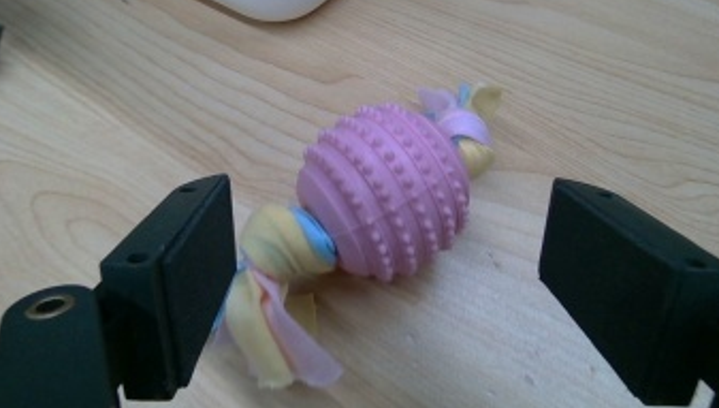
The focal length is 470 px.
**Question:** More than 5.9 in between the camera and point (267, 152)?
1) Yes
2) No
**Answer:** 1) Yes

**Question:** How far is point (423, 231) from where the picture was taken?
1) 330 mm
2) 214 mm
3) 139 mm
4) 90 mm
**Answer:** 3) 139 mm

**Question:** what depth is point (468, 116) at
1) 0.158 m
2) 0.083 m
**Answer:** 1) 0.158 m

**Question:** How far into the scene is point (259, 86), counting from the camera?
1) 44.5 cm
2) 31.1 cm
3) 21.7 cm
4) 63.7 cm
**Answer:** 3) 21.7 cm

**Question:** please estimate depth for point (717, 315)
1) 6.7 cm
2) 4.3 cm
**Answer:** 1) 6.7 cm

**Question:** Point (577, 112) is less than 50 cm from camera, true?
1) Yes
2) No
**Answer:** 1) Yes

